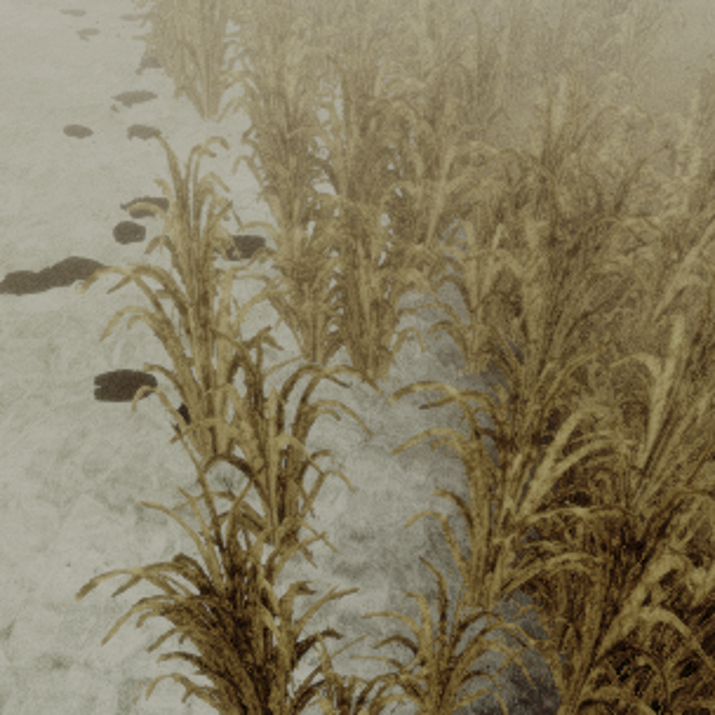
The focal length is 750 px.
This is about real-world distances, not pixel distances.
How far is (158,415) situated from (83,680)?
6.95 feet

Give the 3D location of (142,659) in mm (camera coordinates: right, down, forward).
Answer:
(-1250, 1734, 4236)

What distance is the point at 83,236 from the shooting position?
7.54 meters

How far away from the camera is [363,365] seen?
233 inches

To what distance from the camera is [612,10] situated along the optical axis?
385 inches

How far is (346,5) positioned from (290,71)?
110 inches

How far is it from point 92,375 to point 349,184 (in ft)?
8.89

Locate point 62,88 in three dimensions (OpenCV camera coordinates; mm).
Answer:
(-4202, -3814, 10195)

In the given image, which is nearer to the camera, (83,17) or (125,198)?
(125,198)

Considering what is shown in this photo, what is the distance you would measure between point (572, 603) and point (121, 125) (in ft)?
26.6

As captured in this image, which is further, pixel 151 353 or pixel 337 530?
pixel 151 353

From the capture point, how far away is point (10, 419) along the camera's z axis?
18.3 feet

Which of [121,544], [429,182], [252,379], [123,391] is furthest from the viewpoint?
[429,182]

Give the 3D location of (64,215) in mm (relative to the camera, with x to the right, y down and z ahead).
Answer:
(-3183, -1538, 7805)

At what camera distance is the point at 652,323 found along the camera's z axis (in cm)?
555

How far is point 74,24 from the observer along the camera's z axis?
12061 millimetres

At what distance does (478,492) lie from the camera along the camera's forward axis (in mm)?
3849

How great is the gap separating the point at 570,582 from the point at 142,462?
298cm

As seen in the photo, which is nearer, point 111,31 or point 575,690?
point 575,690

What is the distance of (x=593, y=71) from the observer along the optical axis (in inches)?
405

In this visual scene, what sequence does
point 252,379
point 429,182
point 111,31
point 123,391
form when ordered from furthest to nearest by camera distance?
point 111,31
point 429,182
point 123,391
point 252,379

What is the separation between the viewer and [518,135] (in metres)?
9.17

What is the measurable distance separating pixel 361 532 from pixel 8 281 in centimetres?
383
